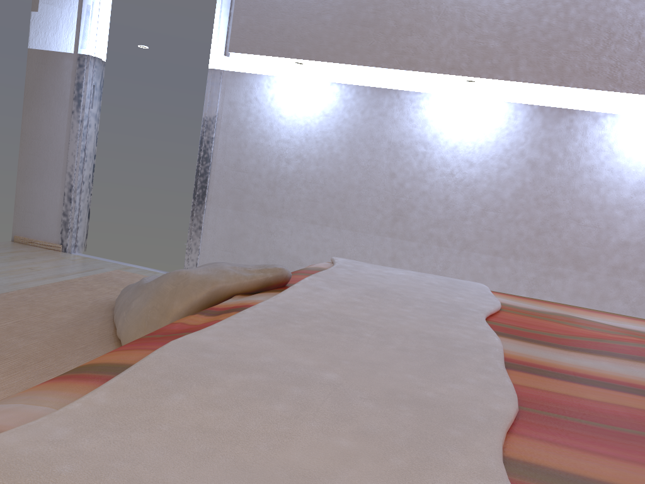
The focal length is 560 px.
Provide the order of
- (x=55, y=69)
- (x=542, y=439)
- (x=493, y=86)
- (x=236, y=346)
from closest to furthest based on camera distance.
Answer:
(x=542, y=439) → (x=236, y=346) → (x=493, y=86) → (x=55, y=69)

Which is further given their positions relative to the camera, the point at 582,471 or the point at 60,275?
the point at 60,275

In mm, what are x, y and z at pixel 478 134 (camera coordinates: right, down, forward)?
(849, -585, 3043)

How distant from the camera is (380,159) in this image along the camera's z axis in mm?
3189

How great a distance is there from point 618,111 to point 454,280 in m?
1.75

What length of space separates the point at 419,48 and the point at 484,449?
259cm

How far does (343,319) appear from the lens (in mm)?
1089

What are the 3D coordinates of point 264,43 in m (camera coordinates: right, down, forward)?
(-0.32, -1.09, 3.08)

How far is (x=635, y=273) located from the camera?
290 cm

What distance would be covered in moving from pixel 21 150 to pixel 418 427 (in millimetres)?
3919

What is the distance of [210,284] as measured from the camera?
1.33 meters

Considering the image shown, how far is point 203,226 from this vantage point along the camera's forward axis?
11.5 ft

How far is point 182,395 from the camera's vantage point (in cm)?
63

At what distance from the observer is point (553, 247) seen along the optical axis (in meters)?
2.99

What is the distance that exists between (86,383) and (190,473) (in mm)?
263

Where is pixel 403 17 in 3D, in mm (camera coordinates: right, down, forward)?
(417, -1157, 2879)

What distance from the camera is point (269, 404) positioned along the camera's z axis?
0.64 meters

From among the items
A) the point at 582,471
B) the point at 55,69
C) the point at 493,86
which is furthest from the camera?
the point at 55,69

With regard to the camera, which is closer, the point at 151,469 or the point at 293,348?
the point at 151,469

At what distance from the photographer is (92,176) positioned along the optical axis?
3.87 m

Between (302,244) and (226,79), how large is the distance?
110 cm

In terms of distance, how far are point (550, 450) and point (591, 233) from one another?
256 cm

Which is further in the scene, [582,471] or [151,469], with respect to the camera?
[582,471]
